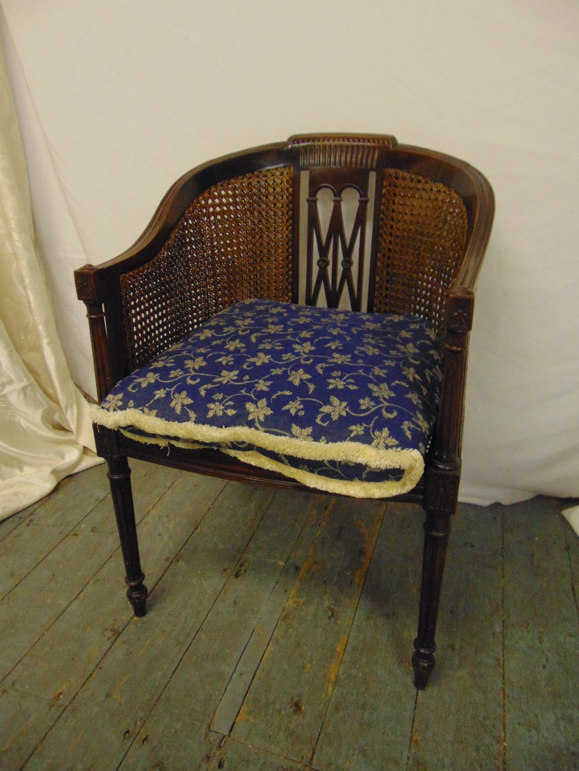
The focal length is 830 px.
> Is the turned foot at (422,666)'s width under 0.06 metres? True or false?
true
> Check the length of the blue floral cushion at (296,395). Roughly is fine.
0.5 metres
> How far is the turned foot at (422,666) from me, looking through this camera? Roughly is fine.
1.3 metres
